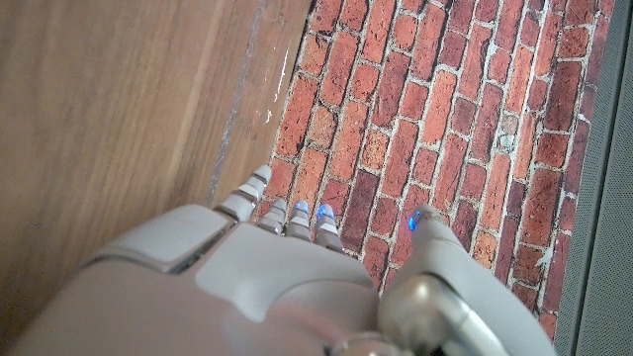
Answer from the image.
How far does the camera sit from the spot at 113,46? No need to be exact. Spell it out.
Four inches
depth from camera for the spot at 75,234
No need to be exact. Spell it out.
Five inches
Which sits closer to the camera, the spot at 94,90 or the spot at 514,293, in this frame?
The spot at 94,90
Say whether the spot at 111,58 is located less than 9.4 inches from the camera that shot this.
Yes
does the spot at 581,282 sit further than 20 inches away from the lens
Yes
